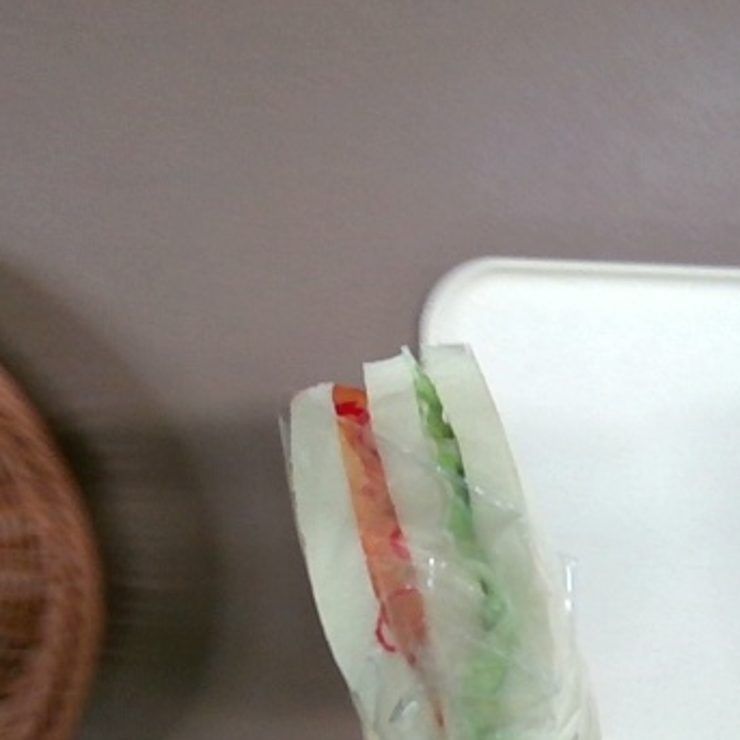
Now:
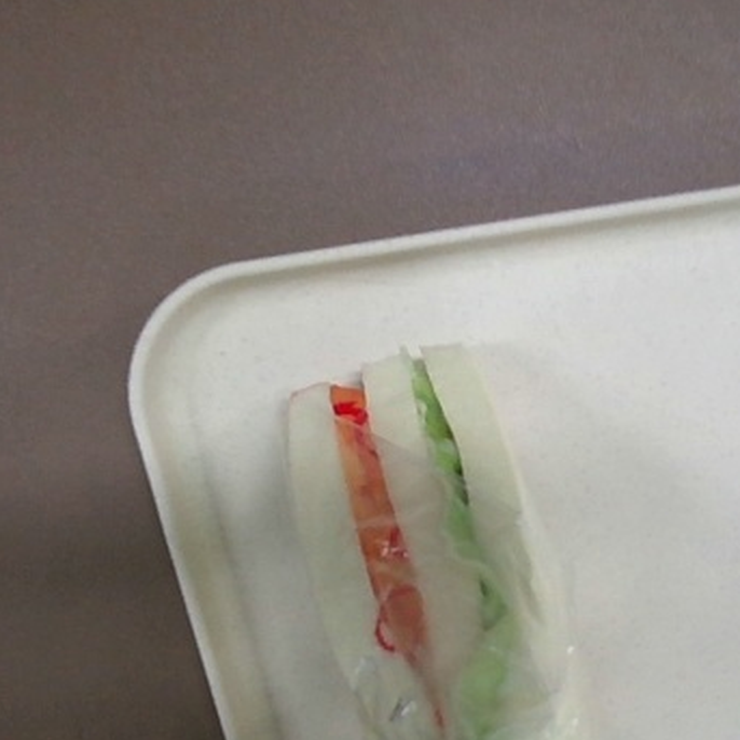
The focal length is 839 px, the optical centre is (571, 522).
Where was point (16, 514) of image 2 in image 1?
[335, 372]
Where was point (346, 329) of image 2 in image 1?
[544, 306]
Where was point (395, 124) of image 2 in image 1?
[599, 197]
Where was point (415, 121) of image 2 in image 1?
[610, 198]
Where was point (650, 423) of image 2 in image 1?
[704, 397]
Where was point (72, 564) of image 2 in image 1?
hidden
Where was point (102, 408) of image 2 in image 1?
[398, 323]
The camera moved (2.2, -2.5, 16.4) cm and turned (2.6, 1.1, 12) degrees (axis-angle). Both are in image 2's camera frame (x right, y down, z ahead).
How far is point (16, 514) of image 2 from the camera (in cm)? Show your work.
Same point in image 1: (335, 372)
Lens distortion: small
Corrected for the turn = (335, 372) rotated by (-2.6, -1.1, -12) degrees = (297, 464)
Shift in x = 297 - 16 = 281 px
Pixels from centre = 297 - 571 = -274 px
Depth = (focal length * move right - pixels from centre * move ahead) / shift = (839 * 2.2 - (-274) * 16.4) / 281 = (1845.8 - (-4493.6)) / 281 = 6339.4 / 281 = 22.6 cm
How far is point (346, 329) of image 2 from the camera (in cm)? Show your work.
Same point in image 1: (544, 306)
Lens distortion: small
Corrected for the turn = (544, 306) rotated by (-2.6, -1.1, -12) degrees = (488, 357)
Shift in x = 488 - 346 = 142 px
Pixels from centre = 488 - 571 = -83 px
Depth = (focal length * move right - pixels from centre * move ahead) / shift = (839 * 2.2 - (-83) * 16.4) / 142 = (1845.8 - (-1361.2)) / 142 = 3207 / 142 = 22.6 cm
